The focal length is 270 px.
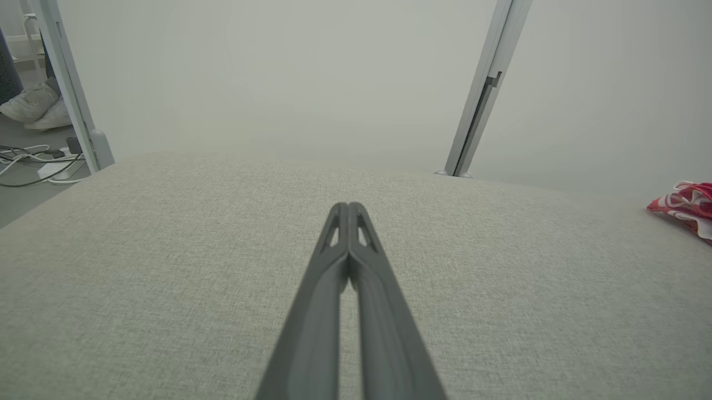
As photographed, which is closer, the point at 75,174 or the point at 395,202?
the point at 395,202

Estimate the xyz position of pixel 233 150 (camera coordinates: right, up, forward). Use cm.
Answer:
(-34.1, 11.9, 76.3)

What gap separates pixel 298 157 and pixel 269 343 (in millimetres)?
621

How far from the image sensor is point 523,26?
0.564 metres

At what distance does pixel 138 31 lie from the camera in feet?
2.009

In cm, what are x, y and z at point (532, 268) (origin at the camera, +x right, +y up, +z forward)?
(17.3, -7.4, 26.1)

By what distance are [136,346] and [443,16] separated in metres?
0.695

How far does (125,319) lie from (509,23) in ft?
2.512

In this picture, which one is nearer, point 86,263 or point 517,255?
point 86,263

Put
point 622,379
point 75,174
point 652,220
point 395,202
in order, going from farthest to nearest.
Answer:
point 75,174 > point 652,220 > point 395,202 > point 622,379

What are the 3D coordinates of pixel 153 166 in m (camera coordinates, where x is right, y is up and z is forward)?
(-0.289, 0.037, 0.384)

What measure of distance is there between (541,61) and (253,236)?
2.296 ft

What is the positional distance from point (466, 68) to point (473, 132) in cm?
16.3

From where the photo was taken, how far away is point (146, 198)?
12.20 inches

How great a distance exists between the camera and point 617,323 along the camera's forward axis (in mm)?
217

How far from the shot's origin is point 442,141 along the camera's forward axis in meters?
0.708

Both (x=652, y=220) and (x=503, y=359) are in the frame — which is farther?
(x=652, y=220)

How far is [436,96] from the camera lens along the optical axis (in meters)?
0.650

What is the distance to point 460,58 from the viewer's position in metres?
0.604

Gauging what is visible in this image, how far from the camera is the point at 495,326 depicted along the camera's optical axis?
0.206 meters

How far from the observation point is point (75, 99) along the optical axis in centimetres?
72.5

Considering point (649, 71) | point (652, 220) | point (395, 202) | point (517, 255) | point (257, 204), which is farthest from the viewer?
point (649, 71)

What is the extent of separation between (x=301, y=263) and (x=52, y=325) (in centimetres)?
17.4
